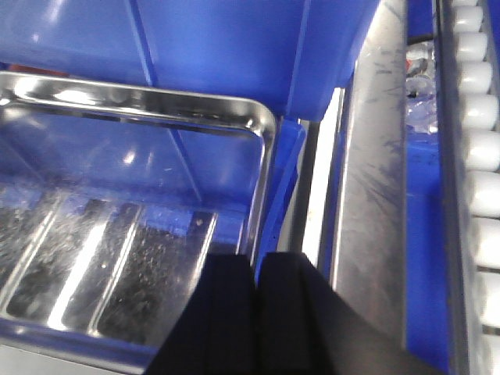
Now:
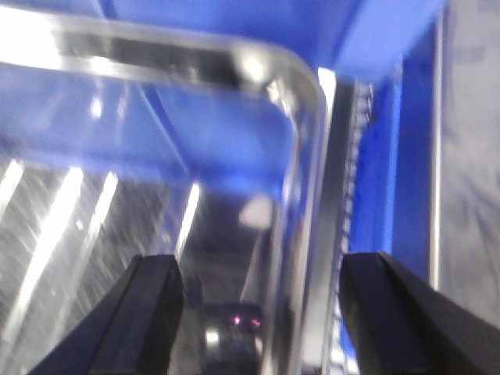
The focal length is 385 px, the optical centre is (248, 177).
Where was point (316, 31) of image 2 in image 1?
[268, 80]
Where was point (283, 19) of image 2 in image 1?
[249, 74]
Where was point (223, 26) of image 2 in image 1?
[215, 79]
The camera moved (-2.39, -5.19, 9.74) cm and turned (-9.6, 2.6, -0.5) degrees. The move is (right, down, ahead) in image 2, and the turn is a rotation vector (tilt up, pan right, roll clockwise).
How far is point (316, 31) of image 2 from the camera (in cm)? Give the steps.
Match in image 1: (268, 80)
Lens distortion: small
Corrected for the turn = (268, 80) rotated by (9.6, -2.6, 0.5) degrees = (252, 8)
Parallax in x = 252 − 316 = -64 px
Pixels from centre = 252 − 248 = 4 px
Depth = (focal length × move right − pixels from centre × move ahead) / parallax = (385 × (-2.39) − 4 × 9.74) / (-64) = (-920.15 − 38.96) / (-64) = -959.11 / (-64) = 15.0 cm
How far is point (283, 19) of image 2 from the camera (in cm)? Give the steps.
Match in image 1: (249, 74)
Lens distortion: small
Corrected for the turn = (249, 74) rotated by (9.6, -2.6, 0.5) degrees = (232, 1)
Parallax in x = 232 − 283 = -51 px
Pixels from centre = 232 − 248 = -16 px
Depth = (focal length × move right − pixels from centre × move ahead) / parallax = (385 × (-2.39) − (-16) × 9.74) / (-51) = (-920.15 − (-155.84)) / (-51) = -764.31 / (-51) = 15.0 cm
